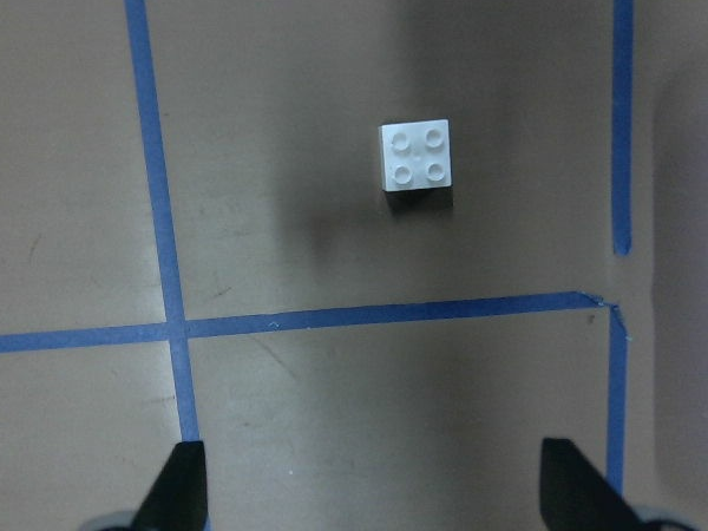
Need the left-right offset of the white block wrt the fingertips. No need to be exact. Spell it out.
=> Right: three centimetres.
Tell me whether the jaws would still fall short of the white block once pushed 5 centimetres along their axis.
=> Yes.
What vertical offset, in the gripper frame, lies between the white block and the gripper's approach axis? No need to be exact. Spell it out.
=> Up: nine centimetres.
